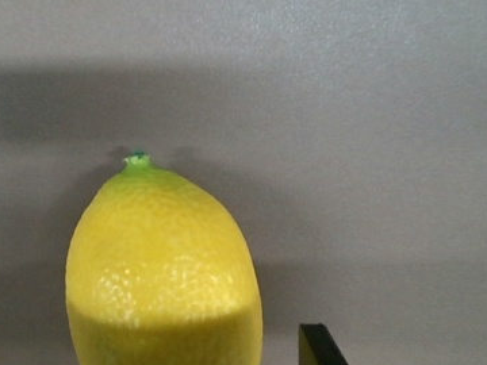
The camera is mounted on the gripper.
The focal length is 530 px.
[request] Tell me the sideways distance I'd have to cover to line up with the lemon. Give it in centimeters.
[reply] right 0.6 cm
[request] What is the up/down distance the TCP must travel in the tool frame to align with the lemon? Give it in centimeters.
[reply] up 2.0 cm
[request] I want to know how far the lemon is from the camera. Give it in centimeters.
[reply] approx. 14.0 cm
